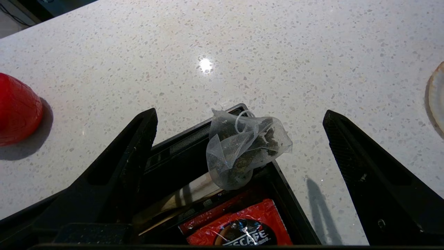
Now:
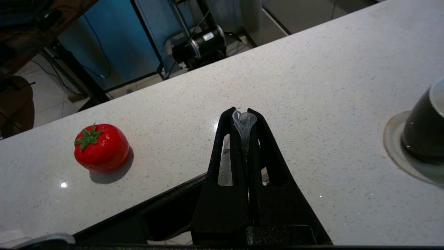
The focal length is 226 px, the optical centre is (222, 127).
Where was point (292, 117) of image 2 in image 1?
[287, 59]
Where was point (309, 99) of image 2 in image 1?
[316, 29]
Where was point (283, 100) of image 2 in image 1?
[276, 30]
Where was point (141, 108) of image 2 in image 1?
[64, 44]
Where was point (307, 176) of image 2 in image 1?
[303, 151]
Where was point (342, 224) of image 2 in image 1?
[350, 226]
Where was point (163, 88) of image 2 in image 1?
[96, 12]
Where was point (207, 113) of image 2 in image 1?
[160, 52]
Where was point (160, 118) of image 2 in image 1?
[91, 59]
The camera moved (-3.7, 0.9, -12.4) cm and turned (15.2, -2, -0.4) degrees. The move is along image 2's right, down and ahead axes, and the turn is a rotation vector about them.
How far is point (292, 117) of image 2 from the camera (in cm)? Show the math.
In image 1: (287, 59)
Lens distortion: small
Corrected for the turn = (287, 59) rotated by (-15.2, 2, 0.4) degrees = (293, 121)
Disparity in y = 121 - 117 = 4 px, too small to triangulate
Depth by eye: about 37.7 cm
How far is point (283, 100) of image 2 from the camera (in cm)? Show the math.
In image 1: (276, 30)
Lens distortion: small
Corrected for the turn = (276, 30) rotated by (-15.2, 2, 0.4) degrees = (281, 95)
Disparity in y = 95 - 100 = -5 px, too small to triangulate
Depth by eye: about 39.9 cm
